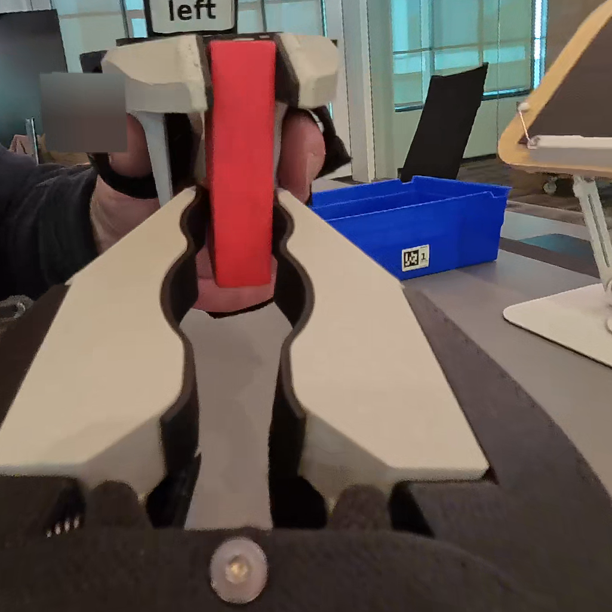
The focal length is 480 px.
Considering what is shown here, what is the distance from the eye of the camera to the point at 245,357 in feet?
1.617

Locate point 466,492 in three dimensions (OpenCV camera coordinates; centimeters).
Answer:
(1.9, 2.3, 6.8)

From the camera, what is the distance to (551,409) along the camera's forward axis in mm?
396

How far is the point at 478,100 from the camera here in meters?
1.332

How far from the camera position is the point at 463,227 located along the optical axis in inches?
26.05

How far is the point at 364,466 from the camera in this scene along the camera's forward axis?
0.070 metres

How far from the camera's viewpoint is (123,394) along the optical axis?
0.072 metres

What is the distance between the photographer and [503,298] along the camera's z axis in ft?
1.939

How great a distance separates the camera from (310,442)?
0.074 m

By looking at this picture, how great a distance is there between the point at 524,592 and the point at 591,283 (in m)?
0.636

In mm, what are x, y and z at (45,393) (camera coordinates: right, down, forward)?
(-40, 13, 70)

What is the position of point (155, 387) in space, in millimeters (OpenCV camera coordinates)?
(-24, 12, 74)

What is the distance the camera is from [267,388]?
43.8 cm
